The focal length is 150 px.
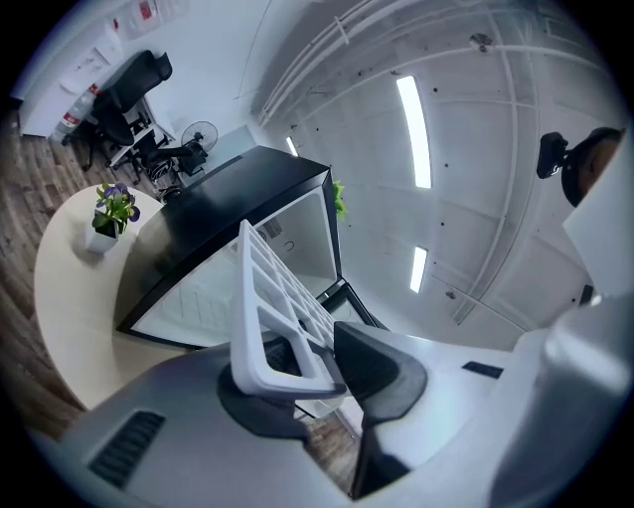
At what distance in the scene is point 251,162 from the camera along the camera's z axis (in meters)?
0.29

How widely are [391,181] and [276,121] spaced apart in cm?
368.4

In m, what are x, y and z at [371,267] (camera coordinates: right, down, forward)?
(1.725, 0.447, 4.594)

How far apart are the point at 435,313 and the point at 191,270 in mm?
4553

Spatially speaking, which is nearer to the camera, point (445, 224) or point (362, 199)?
point (445, 224)

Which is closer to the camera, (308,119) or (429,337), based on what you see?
(429,337)

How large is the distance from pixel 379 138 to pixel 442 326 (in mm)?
4378

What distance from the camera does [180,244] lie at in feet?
0.57

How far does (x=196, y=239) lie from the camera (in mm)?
172

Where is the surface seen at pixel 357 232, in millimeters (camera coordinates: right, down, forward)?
(1314, -715, 4753)

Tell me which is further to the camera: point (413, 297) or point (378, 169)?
point (413, 297)

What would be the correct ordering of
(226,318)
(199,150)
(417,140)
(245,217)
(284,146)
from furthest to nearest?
1. (284,146)
2. (199,150)
3. (417,140)
4. (226,318)
5. (245,217)

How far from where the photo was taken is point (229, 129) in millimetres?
2968

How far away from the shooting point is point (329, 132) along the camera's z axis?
3008 millimetres

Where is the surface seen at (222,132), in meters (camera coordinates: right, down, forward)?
(-2.522, -3.213, 2.906)

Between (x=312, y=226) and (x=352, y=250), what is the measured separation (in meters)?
5.03

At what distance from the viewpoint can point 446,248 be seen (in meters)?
2.37

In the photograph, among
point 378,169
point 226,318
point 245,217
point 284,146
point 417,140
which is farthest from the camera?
point 284,146

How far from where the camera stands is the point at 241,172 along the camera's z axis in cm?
26.6

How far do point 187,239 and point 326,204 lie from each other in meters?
0.23

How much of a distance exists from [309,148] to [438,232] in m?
4.04

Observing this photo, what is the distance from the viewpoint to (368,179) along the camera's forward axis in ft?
10.19

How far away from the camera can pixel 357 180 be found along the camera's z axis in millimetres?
3408
